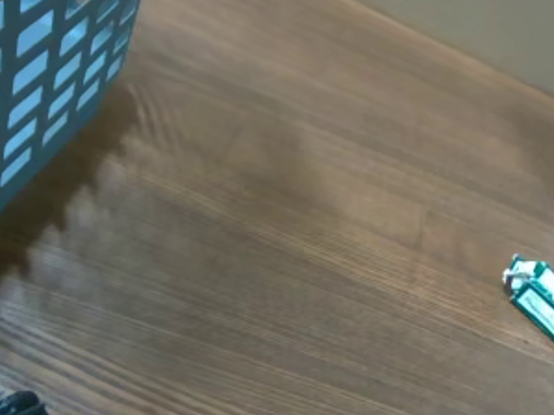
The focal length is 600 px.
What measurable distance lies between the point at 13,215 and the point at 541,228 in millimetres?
413

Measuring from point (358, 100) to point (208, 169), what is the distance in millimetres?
181

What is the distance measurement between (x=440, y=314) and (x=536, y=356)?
80 millimetres

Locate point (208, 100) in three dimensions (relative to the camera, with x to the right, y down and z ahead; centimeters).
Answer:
(-5.3, -8.5, 49.4)

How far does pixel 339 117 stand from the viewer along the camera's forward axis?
1.741ft

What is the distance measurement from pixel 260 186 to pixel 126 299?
0.13 metres

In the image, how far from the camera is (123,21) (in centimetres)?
39.4

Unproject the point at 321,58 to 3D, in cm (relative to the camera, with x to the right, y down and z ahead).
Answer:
(4.4, -14.4, 58.3)

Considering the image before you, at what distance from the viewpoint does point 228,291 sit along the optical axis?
38.4 centimetres

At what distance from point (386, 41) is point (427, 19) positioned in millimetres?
71

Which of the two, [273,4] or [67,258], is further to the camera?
[273,4]

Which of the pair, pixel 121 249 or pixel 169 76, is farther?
pixel 169 76

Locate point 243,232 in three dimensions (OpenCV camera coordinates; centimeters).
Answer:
(-2.1, 1.7, 41.8)

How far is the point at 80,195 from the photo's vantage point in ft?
1.31

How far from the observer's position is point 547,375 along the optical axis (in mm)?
408

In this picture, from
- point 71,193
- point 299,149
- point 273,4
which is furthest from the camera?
point 273,4

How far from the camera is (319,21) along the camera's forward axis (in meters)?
0.62

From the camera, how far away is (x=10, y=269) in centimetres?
35.5

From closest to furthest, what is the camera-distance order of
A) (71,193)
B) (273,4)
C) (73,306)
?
(73,306) → (71,193) → (273,4)

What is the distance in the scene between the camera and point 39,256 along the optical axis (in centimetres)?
36.5

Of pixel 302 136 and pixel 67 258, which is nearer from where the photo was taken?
pixel 67 258

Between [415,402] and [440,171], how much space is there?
228 millimetres

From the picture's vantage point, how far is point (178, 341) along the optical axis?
1.158 ft
